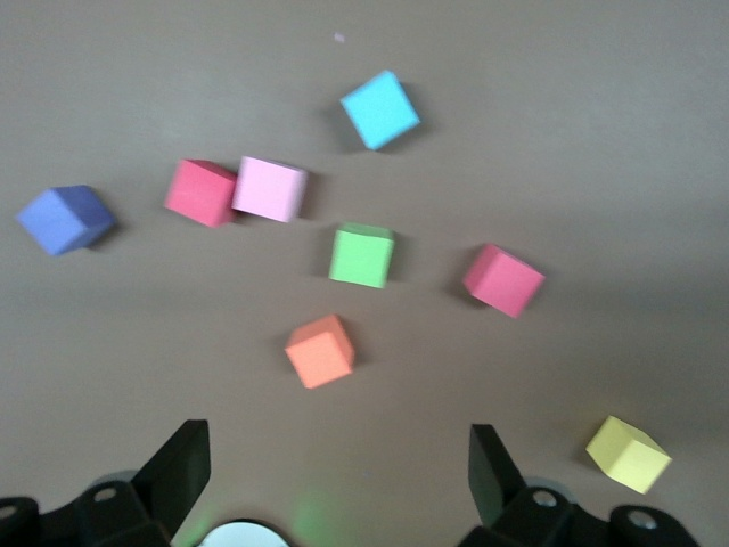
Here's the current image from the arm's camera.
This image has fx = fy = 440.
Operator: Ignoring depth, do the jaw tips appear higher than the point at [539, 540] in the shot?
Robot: Yes.
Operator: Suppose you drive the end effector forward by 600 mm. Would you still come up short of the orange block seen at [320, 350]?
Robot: No.
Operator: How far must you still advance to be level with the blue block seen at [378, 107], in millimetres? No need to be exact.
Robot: 322 mm.
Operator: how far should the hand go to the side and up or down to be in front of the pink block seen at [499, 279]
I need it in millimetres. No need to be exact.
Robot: Right: 163 mm, then up: 30 mm.
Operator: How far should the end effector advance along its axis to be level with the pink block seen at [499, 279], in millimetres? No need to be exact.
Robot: 355 mm.
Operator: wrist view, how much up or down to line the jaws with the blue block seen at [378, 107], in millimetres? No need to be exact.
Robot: Up: 216 mm.
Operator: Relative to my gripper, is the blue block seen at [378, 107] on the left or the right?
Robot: Right.
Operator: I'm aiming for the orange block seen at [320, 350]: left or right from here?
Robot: Left.
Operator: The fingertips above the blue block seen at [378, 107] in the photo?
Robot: No.
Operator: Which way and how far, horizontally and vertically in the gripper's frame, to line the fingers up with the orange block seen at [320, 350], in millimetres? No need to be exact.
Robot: Left: 48 mm, then down: 59 mm.
